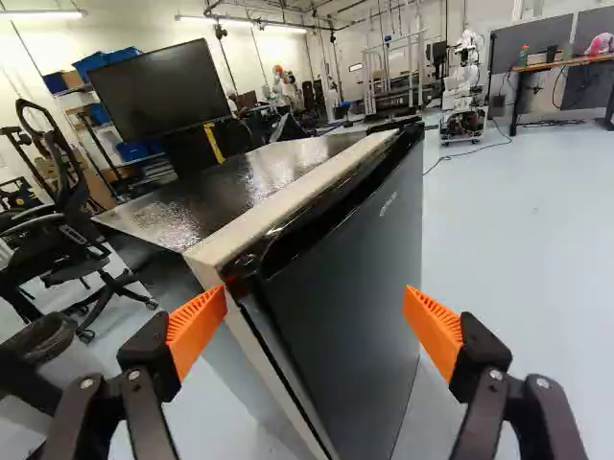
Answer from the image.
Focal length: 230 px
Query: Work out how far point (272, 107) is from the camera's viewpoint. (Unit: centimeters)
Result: About 583.6 centimeters.
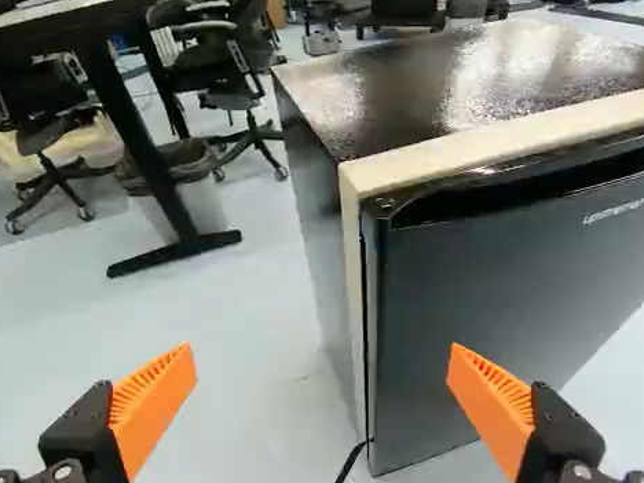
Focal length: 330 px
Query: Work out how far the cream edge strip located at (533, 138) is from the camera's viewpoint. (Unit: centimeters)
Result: About 28.8 centimeters.
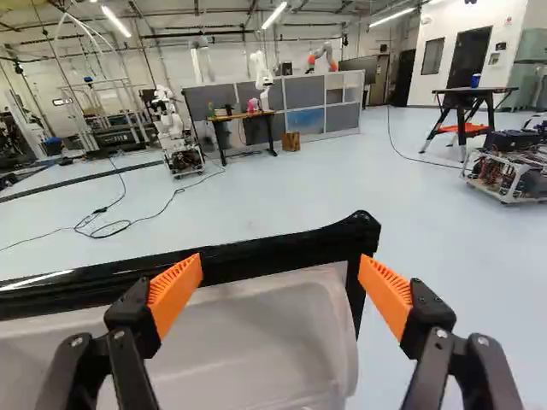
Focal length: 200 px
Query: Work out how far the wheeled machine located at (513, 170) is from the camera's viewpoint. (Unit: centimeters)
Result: About 154.0 centimeters.
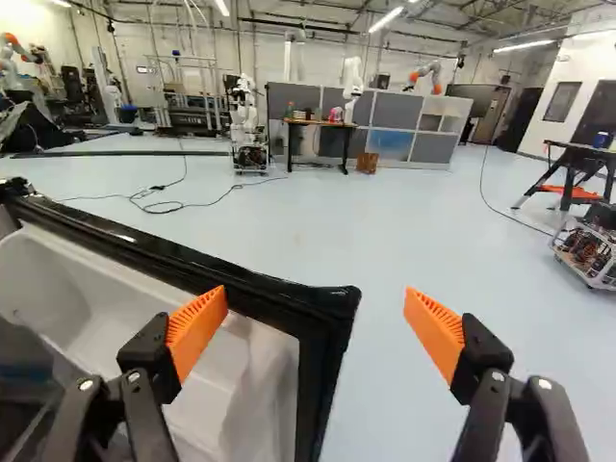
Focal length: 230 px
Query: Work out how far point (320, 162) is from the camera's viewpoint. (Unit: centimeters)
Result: About 393.6 centimeters.
